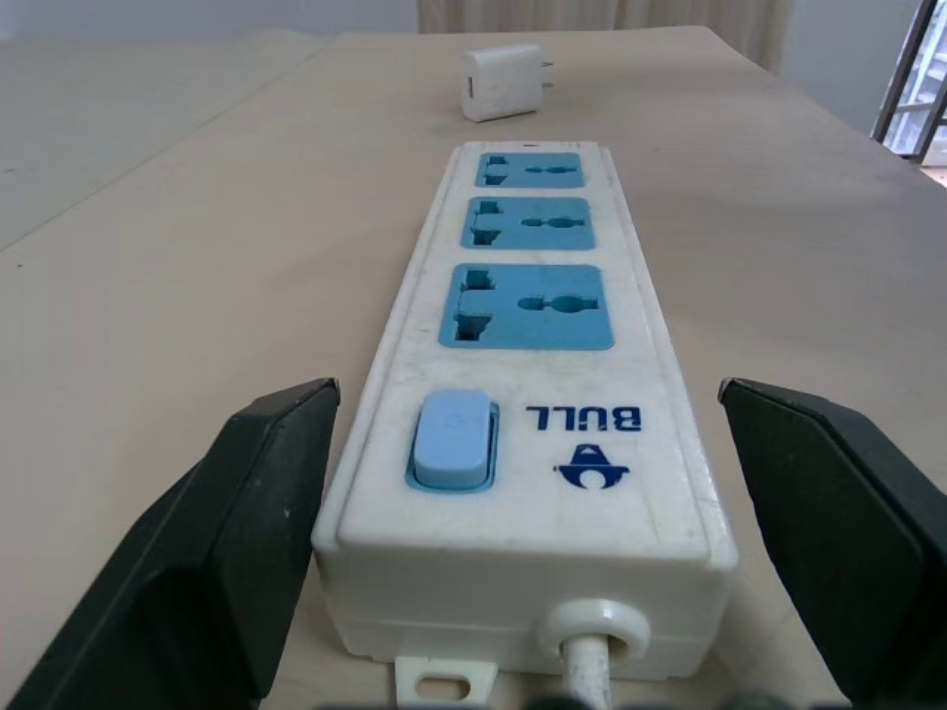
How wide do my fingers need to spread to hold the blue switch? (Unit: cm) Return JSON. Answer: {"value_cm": 1.1}
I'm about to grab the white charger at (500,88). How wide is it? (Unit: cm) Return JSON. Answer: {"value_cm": 4.6}
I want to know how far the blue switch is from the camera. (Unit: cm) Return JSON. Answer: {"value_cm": 8.2}
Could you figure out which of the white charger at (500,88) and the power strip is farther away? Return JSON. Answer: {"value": "white charger"}
